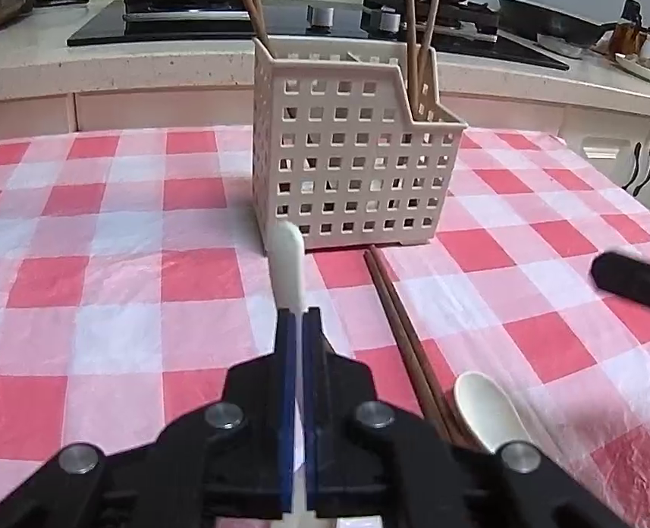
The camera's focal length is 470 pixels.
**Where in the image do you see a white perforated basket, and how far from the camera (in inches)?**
350,158, 12 inches

